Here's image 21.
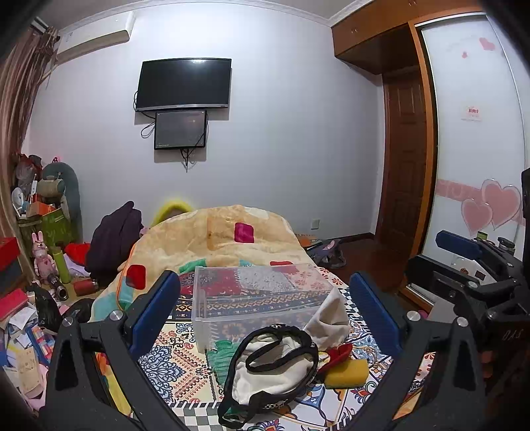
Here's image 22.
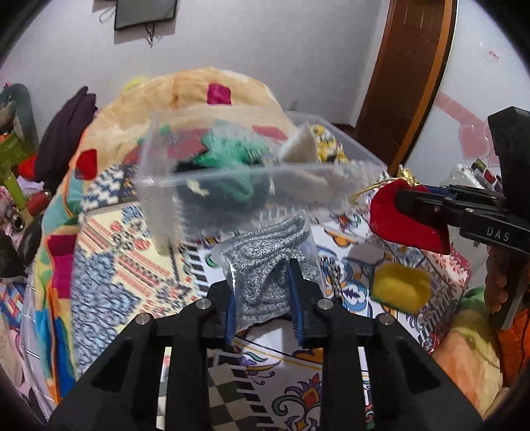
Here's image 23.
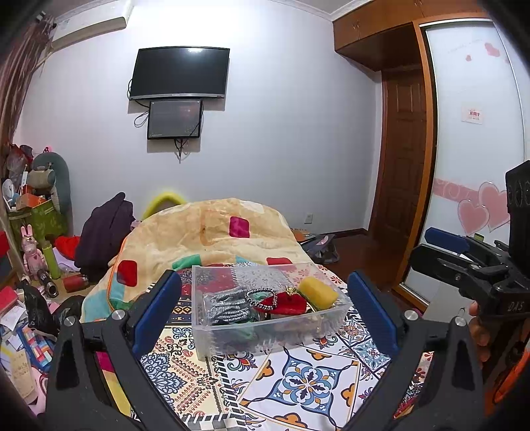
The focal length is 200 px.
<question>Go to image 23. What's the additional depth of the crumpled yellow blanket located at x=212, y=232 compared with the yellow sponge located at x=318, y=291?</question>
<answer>44.9 cm</answer>
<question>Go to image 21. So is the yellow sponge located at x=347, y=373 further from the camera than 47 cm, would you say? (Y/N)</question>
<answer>N</answer>
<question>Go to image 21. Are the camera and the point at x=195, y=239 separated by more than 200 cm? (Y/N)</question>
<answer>N</answer>
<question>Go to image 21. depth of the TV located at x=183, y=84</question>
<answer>121.1 cm</answer>
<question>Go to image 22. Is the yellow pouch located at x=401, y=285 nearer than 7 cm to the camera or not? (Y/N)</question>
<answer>N</answer>
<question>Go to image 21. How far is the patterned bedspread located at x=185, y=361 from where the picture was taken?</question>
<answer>23.3 cm</answer>
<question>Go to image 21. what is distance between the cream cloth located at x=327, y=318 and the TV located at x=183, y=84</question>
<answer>163.0 cm</answer>
